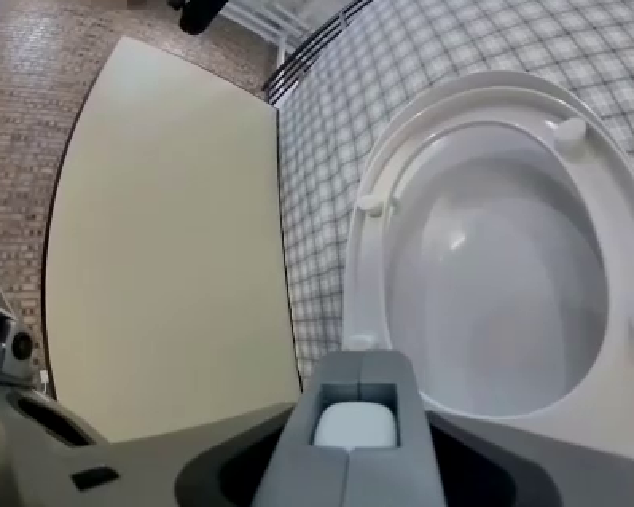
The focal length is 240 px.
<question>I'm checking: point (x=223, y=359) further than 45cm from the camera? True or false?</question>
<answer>True</answer>
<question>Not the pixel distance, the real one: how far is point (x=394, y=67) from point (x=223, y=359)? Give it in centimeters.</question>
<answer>110.6cm</answer>
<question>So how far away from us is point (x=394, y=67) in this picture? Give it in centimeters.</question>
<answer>62.2cm</answer>
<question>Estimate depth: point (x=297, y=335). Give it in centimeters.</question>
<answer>99.7cm</answer>
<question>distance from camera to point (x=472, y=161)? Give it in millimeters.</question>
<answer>273mm</answer>
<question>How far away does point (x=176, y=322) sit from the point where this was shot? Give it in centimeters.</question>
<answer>74.3cm</answer>
